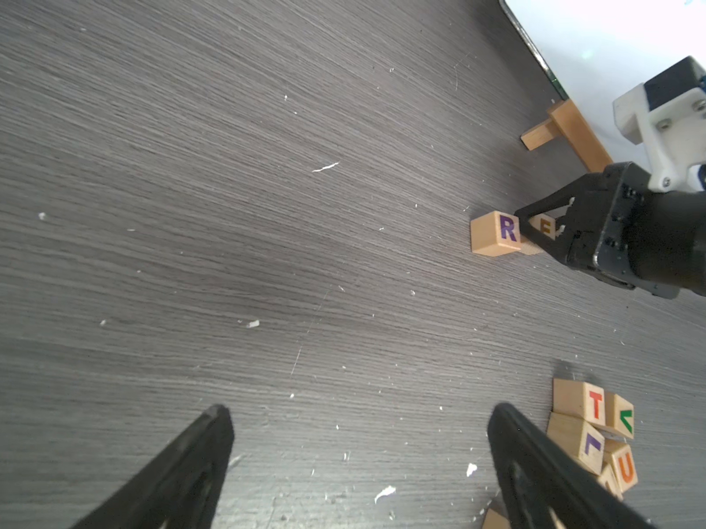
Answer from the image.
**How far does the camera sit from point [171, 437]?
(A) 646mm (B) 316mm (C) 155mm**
(C)

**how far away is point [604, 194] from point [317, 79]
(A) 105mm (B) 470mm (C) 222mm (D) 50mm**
(C)

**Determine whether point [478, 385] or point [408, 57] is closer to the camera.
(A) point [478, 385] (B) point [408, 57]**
(A)

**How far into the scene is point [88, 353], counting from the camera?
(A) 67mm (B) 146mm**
(B)

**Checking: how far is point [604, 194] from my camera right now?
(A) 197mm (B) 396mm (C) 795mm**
(A)

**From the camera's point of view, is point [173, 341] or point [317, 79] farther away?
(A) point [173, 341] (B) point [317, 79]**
(B)

